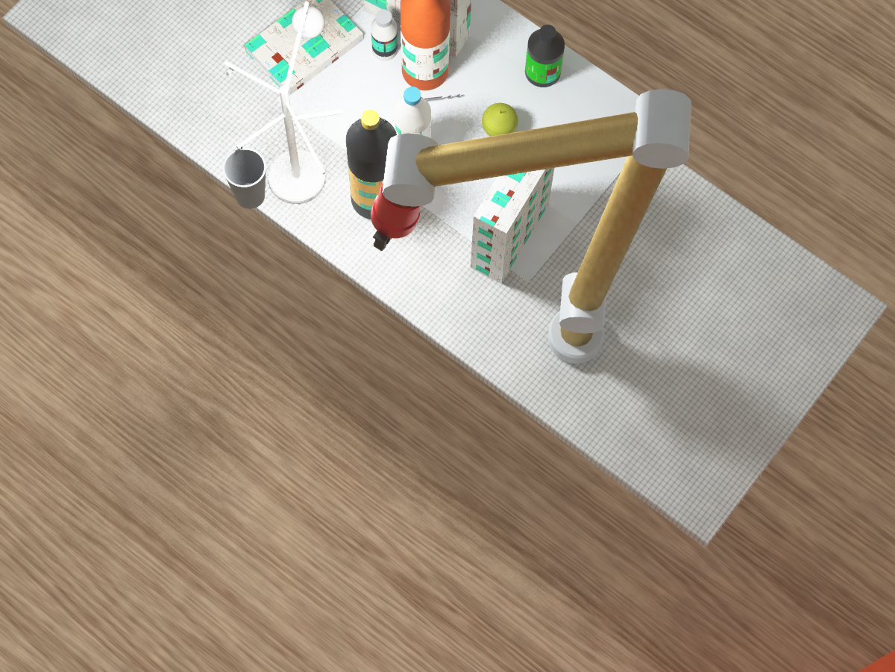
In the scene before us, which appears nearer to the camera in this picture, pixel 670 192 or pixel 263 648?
pixel 670 192

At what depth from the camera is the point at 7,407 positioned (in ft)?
12.468

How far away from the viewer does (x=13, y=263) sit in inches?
154.22

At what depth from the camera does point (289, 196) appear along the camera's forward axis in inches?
127.20

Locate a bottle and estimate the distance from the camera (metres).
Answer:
[384,36], 3.265 metres

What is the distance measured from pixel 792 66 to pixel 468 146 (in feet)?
5.946

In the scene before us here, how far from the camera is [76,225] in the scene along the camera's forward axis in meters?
3.951

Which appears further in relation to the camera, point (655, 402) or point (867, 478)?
point (867, 478)

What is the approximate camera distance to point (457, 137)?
10.800 ft

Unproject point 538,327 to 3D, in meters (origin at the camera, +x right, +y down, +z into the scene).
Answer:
(0.162, -0.015, 3.163)

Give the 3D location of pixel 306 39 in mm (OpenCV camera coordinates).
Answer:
(-264, -554, 3332)

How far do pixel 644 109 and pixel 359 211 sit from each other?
3.099 ft

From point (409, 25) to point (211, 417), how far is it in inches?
42.27

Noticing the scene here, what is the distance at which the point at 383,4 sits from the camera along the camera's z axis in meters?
3.318

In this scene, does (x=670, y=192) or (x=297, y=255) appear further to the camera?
(x=297, y=255)

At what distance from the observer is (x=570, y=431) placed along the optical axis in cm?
309.5

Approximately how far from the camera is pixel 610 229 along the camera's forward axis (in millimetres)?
2657

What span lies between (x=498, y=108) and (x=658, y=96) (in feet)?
2.942
